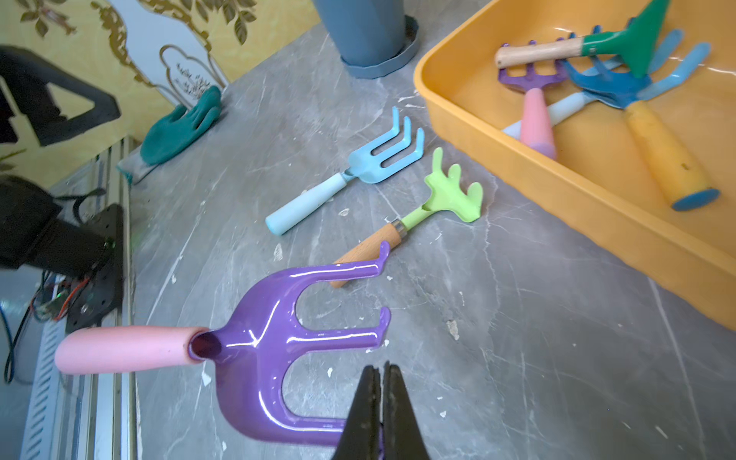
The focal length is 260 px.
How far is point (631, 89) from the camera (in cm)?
25.7
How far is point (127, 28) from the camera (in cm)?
47.7
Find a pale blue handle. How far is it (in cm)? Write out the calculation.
Position in the image: (289, 214)
Endpoints: (269, 229), (342, 176)
Apparent span = sqrt((342 - 269)^2 + (229 - 176)^2) = 90 px
Actual span: about 10.5 cm
Depth = focal length * actual span / apparent span = 260 * 10.5 / 90 = 30.3 cm
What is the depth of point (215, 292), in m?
0.31
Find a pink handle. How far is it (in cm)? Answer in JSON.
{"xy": [538, 138], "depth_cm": 22.9}
